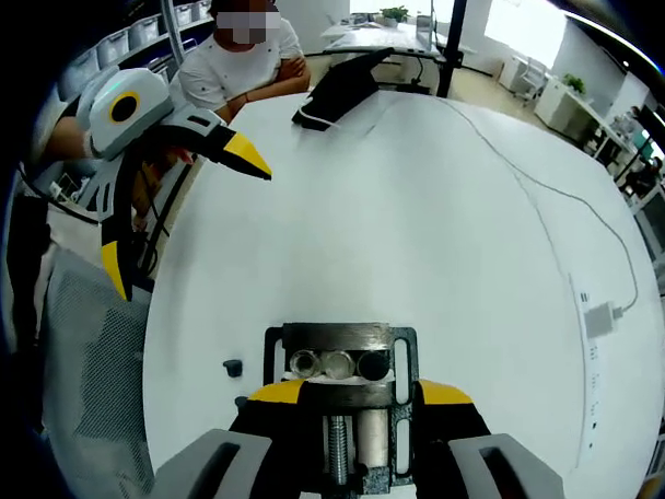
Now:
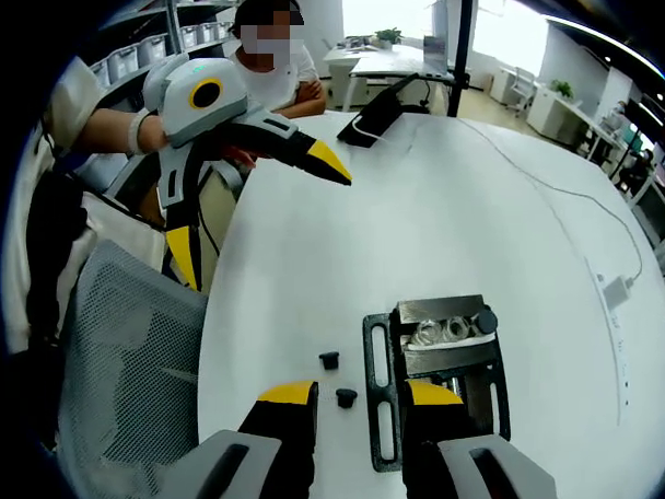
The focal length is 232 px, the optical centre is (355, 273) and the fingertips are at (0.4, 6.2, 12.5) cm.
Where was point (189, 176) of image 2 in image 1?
[120, 188]
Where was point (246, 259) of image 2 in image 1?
[190, 256]
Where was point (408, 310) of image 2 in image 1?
[292, 334]
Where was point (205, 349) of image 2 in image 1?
[146, 341]
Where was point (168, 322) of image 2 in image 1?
[119, 317]
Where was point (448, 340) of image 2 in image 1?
[329, 376]
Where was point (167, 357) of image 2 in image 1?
[119, 346]
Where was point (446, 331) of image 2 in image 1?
[325, 365]
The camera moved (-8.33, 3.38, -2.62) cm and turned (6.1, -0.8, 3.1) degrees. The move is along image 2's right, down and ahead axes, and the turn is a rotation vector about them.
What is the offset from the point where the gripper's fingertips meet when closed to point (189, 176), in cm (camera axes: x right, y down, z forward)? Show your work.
Match in image 1: (120, 188)
Lens distortion: too large to triangulate
Depth ≈ 14.1 cm
Right of the camera ≈ -13.5 cm
Down from the camera ≈ -7.9 cm
Offset = (right, down, depth) − fingertips = (-13.5, -7.9, 14.1) − (0.4, 6.2, 12.5) = (-13.9, -14.1, 1.6) cm
Would the fingertips close on that exact spot? no
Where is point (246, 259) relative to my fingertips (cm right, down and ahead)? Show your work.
Match in image 1: (190, 256)
Lens distortion: too large to triangulate
Depth ≈ 26.4 cm
Right of the camera ≈ -13.5 cm
Down from the camera ≈ -1.7 cm
Offset = (right, down, depth) − fingertips = (-13.5, -1.7, 26.4) − (0.4, 6.2, 12.5) = (-13.9, -7.9, 13.9) cm
Would the fingertips close on that exact spot? no
